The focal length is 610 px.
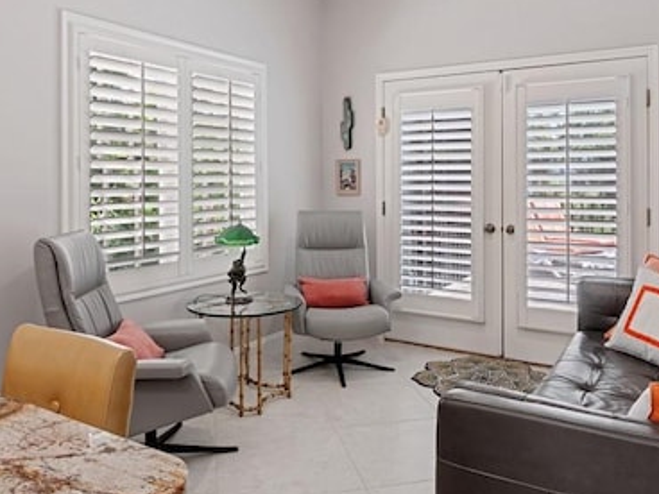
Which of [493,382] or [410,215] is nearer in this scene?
[493,382]

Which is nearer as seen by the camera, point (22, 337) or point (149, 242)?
point (22, 337)

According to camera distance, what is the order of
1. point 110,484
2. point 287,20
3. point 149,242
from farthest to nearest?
point 287,20 → point 149,242 → point 110,484

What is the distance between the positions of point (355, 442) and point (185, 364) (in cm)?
106

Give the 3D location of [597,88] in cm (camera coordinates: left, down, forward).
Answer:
(-185, -109, 405)

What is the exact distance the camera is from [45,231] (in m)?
3.20

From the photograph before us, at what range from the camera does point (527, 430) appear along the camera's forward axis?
1.53 m

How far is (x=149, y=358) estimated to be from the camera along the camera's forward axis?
291cm

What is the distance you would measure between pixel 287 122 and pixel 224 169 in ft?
2.80

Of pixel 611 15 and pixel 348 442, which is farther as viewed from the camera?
pixel 611 15

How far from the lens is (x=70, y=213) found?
3307 millimetres

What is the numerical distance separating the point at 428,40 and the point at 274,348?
274 cm

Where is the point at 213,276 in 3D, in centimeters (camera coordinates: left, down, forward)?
(81, 20, 432)

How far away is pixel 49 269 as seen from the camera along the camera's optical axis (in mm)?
2742

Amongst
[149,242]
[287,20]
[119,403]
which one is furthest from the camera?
[287,20]

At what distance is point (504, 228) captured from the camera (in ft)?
14.8

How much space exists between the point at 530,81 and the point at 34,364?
3865 millimetres

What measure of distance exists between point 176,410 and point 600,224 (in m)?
3.03

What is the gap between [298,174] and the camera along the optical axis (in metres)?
5.10

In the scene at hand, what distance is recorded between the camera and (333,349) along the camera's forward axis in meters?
4.75

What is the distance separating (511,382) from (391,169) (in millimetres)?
1888

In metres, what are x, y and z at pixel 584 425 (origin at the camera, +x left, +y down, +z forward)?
(-0.61, 0.42, 1.47)

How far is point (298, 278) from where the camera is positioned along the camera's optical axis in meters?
4.59
